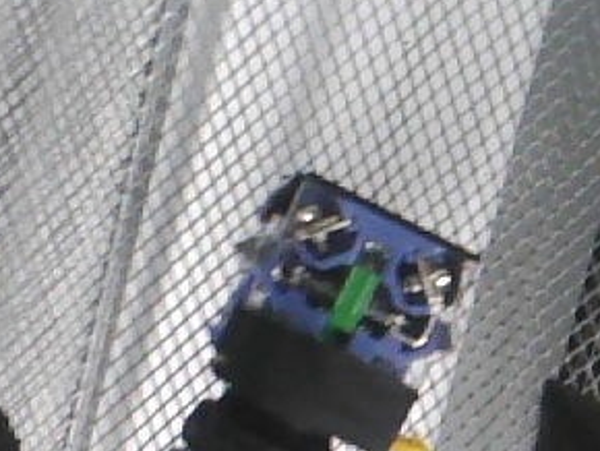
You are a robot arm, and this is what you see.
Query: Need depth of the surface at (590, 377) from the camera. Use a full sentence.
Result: The distance between the lens and the surface at (590, 377) is 26.7 cm.
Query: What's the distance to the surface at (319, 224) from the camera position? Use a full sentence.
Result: The range from the camera to the surface at (319, 224) is 16.5 cm.
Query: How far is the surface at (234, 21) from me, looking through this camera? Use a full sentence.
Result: The distance from the camera to the surface at (234, 21) comes out to 27.5 cm.
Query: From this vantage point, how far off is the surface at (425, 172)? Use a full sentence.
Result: From where the picture was taken, the surface at (425, 172) is about 27.6 cm away.
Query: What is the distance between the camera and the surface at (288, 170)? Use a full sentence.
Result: The surface at (288, 170) has a depth from the camera of 27.8 cm.
